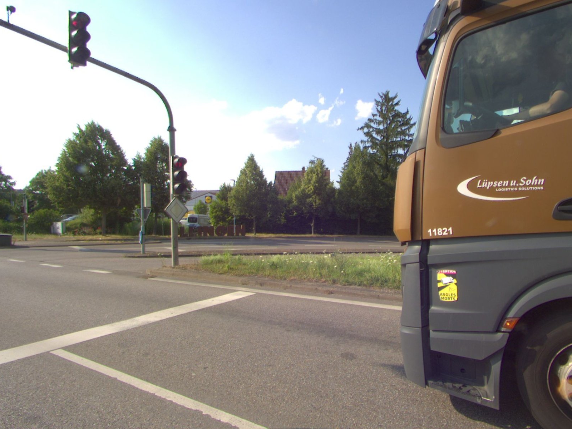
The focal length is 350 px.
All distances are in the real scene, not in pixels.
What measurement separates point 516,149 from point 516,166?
110 mm

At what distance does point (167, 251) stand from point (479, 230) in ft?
66.0

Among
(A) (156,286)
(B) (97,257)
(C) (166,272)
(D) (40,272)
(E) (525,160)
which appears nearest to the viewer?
(E) (525,160)

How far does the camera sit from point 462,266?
2465 millimetres

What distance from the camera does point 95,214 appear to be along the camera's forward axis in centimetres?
3415

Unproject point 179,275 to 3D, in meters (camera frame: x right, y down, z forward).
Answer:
(-2.95, 1.65, 9.88)

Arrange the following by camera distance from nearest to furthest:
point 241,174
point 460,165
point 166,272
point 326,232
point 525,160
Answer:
point 525,160, point 460,165, point 166,272, point 241,174, point 326,232

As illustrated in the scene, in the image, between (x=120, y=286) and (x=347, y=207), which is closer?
(x=120, y=286)

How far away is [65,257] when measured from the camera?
15.8 meters

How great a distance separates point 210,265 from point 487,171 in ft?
29.8

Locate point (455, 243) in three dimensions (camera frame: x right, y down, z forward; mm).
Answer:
(1264, 213, 2565)

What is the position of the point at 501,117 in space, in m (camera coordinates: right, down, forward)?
(1.53, -0.66, 2.45)

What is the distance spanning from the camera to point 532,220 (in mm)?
2275

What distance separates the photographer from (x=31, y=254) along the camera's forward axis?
17117 millimetres

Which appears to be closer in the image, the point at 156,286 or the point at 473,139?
the point at 473,139

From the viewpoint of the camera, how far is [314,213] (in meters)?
38.2

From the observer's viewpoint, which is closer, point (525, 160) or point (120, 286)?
point (525, 160)

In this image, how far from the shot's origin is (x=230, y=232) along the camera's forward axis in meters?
35.7

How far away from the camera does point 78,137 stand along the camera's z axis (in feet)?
102

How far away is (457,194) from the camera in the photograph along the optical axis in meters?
2.56

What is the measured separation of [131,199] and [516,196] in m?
32.6

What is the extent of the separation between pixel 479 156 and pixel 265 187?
1347 inches

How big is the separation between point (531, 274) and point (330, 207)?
134 ft
